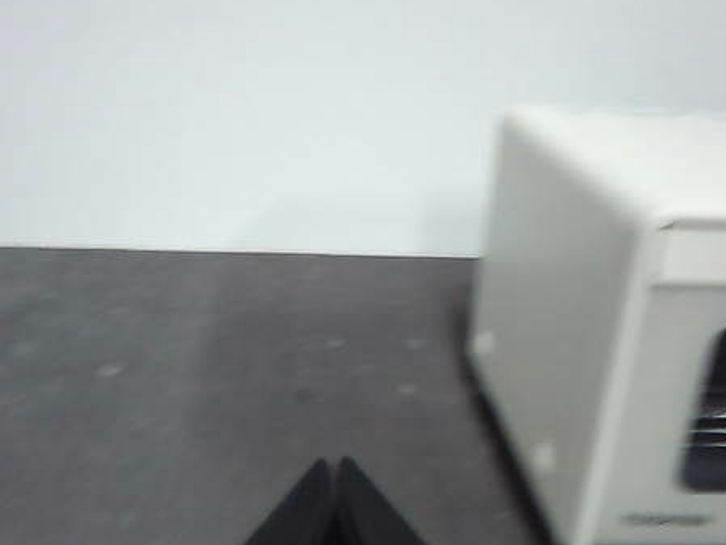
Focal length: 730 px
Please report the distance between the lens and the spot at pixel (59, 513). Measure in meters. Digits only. 0.392
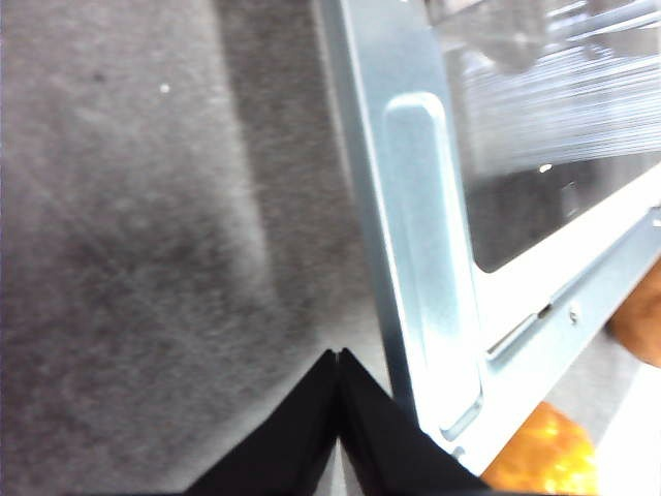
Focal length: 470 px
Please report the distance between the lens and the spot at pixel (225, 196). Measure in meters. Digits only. 0.115
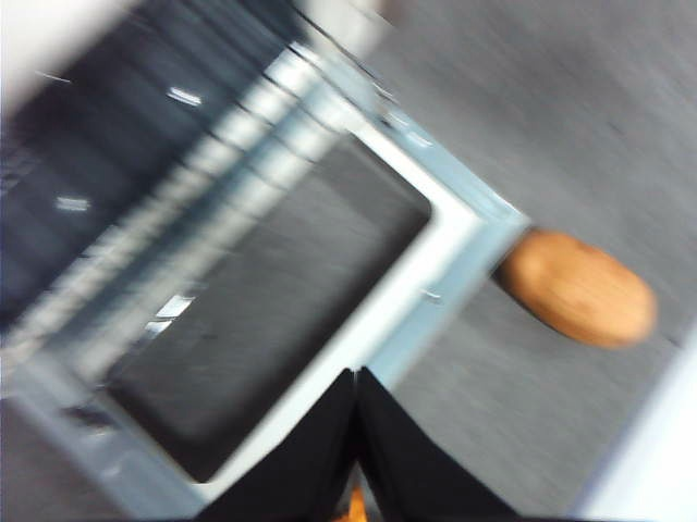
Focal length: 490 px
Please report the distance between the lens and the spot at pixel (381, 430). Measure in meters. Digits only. 0.087
